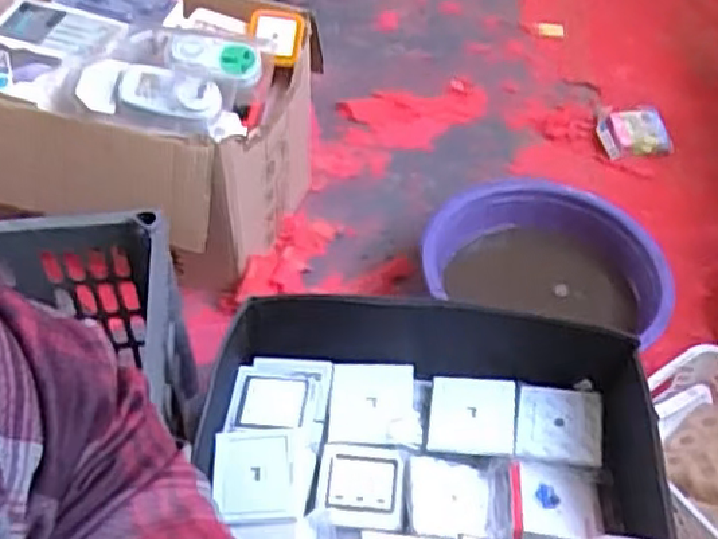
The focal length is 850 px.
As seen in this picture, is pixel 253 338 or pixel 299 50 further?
pixel 299 50

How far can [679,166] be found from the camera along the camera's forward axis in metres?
1.33

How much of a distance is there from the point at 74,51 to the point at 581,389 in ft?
2.34

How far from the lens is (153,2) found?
1.07 m

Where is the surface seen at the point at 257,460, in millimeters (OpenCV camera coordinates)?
(-97, 183, 809)

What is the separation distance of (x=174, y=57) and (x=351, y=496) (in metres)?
0.53

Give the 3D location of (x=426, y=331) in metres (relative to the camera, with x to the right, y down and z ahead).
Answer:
(0.068, 0.062, 0.842)

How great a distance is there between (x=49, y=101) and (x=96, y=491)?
28.45 inches

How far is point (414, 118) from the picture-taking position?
1356 millimetres

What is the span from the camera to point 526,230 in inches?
43.54

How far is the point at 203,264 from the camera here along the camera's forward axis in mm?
1077

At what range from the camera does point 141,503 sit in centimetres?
30.4

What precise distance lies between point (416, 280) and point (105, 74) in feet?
1.52

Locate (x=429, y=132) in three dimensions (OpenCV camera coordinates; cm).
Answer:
(11.4, -22.1, 137.0)

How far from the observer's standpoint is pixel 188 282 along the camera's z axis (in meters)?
1.10

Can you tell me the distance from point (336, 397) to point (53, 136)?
43.9 cm

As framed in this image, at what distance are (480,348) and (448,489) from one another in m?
0.14

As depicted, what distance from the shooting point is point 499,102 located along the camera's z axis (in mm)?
1417

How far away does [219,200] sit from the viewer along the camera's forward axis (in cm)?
96.3
